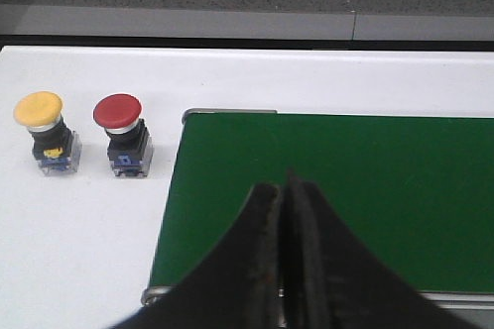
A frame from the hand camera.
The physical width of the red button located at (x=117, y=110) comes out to 3.8cm.
